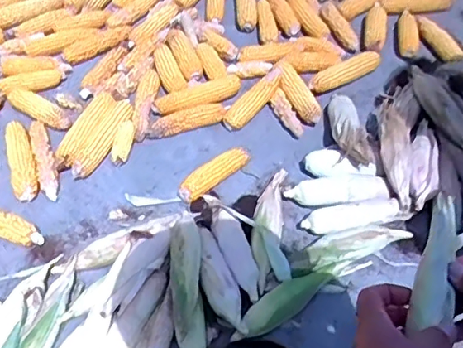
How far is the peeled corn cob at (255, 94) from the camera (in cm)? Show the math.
Endpoints: (226, 127), (281, 72)
Physical size ≈ 17.8 cm
Size in the image = √((281 − 226)² + (127 − 72)²) = 78 px
Focal length ≈ 540 px
Distance from the camera = focal length × physical size / size in the image = 540 × 17.8 / 78 = 123.2 cm
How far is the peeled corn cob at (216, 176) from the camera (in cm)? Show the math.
Endpoints: (179, 197), (245, 149)
Physical size ≈ 16.5 cm
Size in the image = √((245 − 179)² + (197 − 149)²) = 82 px
Distance from the camera = focal length × physical size / size in the image = 540 × 16.5 / 82 = 108.7 cm
